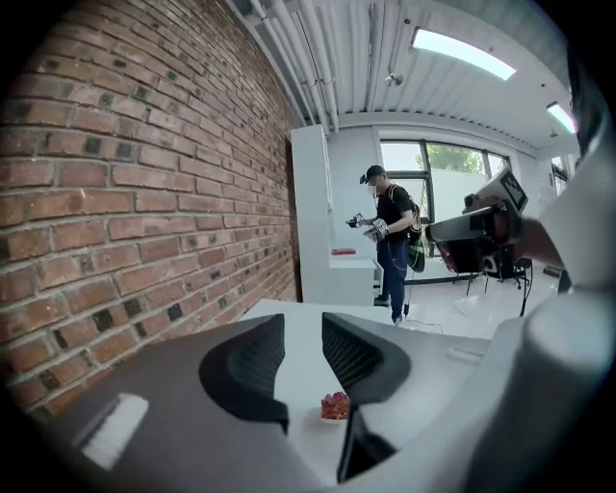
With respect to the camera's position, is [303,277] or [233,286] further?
[303,277]

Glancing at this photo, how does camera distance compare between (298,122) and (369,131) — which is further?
(369,131)

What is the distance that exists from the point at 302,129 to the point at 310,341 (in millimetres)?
1386

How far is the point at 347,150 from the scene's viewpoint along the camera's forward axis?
2099 millimetres

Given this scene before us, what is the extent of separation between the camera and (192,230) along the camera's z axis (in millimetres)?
368

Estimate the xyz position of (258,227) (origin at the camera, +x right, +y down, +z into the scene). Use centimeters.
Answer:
(-24.3, -8.5, 72.6)

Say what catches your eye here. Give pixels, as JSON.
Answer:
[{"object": "flowers", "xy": [336, 407]}]

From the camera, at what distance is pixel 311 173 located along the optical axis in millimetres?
1050

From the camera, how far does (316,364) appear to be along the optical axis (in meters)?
0.331

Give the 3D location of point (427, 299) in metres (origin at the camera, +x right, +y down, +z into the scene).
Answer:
(1.710, 0.783, 1.610)

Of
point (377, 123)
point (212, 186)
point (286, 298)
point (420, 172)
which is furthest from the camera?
point (420, 172)

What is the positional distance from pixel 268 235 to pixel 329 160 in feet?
6.558

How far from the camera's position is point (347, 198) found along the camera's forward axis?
2.200 meters

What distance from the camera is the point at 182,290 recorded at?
0.326 m

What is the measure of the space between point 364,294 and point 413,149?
285.7cm

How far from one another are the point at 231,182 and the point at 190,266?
361 millimetres

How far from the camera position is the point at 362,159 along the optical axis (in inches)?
81.37

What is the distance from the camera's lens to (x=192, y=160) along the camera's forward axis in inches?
13.65
